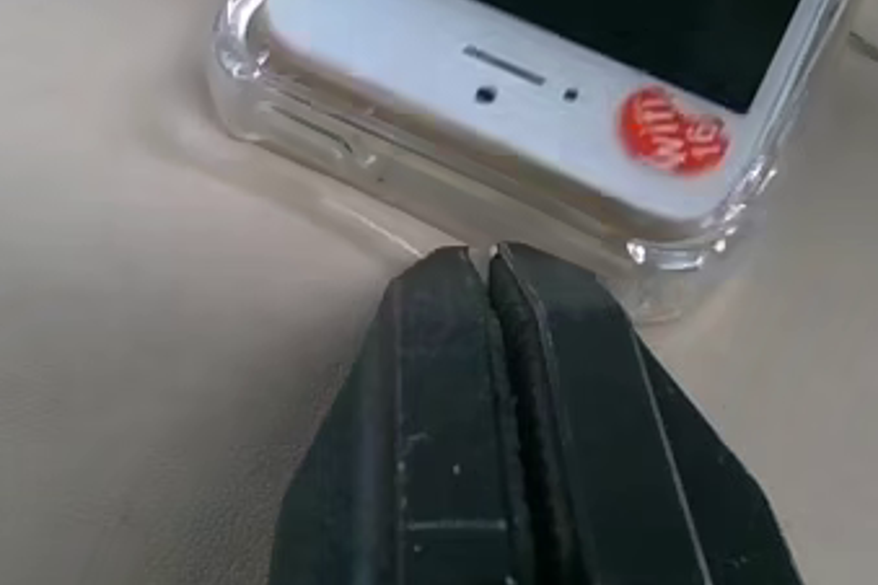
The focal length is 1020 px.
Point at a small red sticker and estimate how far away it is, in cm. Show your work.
Position in the image: (679, 141)
Opposite edges: (623, 109), (718, 161)
Apparent size = √((718 − 623)² + (161 − 109)²) = 108 px
Physical size ≈ 1.1 cm
Depth = focal length × physical size ÷ apparent size = 1020 × 1.1 ÷ 108 = 10.4 cm
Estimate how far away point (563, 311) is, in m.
0.075
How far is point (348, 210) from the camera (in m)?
0.112
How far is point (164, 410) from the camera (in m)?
0.097
